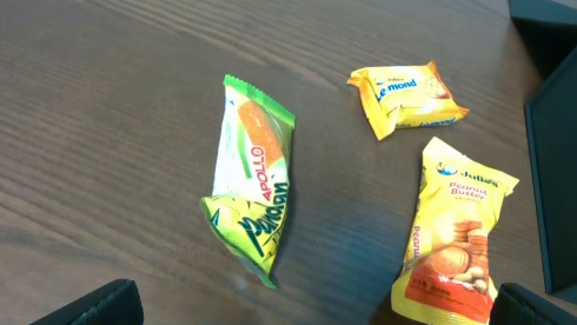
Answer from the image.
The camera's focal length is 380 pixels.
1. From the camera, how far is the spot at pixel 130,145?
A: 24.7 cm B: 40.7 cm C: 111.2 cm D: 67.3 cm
A
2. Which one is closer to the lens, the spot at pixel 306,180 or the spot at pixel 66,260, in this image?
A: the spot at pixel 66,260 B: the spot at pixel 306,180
A
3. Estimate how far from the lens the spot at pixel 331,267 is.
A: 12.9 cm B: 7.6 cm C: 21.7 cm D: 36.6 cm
C
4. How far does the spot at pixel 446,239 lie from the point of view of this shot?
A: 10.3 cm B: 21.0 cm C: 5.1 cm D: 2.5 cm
B
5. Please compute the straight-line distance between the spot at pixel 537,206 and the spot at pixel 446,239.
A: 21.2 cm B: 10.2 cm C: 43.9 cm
B
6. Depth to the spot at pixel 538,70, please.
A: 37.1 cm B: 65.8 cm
A
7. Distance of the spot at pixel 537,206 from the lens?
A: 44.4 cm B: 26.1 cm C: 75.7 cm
B
